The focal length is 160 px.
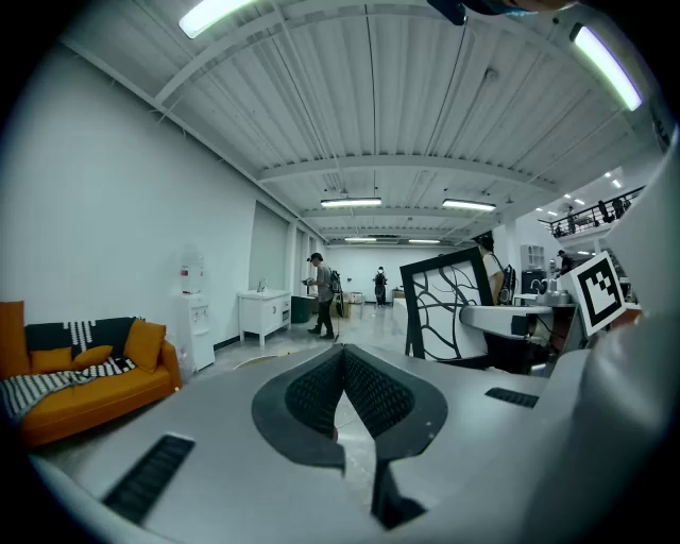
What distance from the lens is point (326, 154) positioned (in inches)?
81.16

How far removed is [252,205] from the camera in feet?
8.337

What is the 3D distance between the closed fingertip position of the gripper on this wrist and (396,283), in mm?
5376

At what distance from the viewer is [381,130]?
5.159ft

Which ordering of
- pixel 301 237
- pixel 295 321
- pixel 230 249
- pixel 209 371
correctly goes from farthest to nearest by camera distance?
pixel 301 237, pixel 295 321, pixel 230 249, pixel 209 371

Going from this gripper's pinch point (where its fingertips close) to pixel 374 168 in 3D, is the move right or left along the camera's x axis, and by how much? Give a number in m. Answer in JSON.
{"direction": "right", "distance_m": 0.463}

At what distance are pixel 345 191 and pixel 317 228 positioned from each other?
2875mm

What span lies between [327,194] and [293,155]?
4.363ft

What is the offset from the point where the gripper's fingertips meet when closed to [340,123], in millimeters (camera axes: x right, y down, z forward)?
(-22, -1760, 1410)

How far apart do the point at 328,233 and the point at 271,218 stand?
2.231m

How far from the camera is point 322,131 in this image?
5.362 feet

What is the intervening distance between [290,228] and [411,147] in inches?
135.23

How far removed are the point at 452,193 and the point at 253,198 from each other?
3.918m

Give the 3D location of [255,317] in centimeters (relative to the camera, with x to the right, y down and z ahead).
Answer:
(-133.7, 77.0, 226.1)

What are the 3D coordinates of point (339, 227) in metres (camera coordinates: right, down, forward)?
(-0.073, -1.331, 5.246)

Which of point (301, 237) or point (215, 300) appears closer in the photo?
point (215, 300)

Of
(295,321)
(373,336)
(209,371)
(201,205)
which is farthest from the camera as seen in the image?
(295,321)

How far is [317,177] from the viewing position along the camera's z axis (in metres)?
2.693

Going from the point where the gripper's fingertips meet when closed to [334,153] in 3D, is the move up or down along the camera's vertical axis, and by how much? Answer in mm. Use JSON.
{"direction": "up", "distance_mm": 1535}

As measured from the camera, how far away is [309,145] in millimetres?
1873

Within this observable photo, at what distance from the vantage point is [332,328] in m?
2.877

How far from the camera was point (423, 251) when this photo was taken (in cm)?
502.5

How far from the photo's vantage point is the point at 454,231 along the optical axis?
4714mm

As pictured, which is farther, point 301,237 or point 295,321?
point 301,237

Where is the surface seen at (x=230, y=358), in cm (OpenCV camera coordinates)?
(-146.2, 119.4, 168.7)

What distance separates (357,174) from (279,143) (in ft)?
4.484

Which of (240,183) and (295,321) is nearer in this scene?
(240,183)
